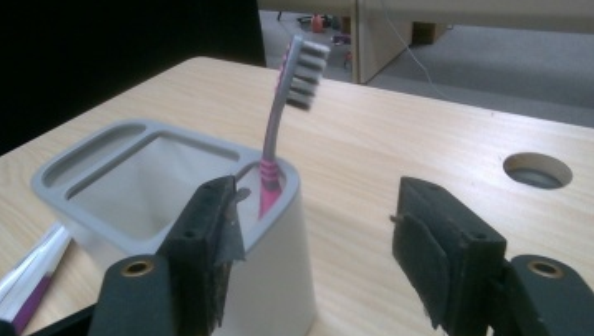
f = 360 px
what is distance of the spot at [2, 166] to the camera
Report lengths in cm. Roughly is fine. Just the number.
=> 43
Can you tell me whether the spot at [121, 72] or the spot at [563, 257] is closer to the camera?
=> spot at [563, 257]
Is the grey holder seen at [153, 189] less than 40 centimeters from the camera?
=> yes
How far off is the spot at [379, 202] from whoever took this picture (cm)? Roughly is fine. Just the number.
=> 30
What is the distance between the camera and the spot at [502, 75] (cm)? Roughly is fine. Just the number.
=> 172
